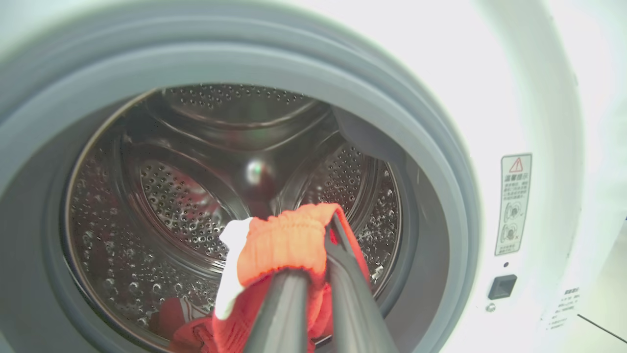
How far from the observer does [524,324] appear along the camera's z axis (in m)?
0.182

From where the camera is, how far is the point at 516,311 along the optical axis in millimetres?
183

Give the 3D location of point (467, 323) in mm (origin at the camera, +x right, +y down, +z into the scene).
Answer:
(115, 104, 177)

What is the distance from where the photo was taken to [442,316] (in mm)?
166

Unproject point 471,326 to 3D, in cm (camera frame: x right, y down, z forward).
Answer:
(12.0, 10.8, 17.8)

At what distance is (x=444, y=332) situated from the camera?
0.554 ft

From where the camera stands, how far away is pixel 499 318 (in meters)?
0.182

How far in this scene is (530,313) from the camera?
0.182 m

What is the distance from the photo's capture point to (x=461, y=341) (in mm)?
182

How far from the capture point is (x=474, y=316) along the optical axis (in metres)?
0.177
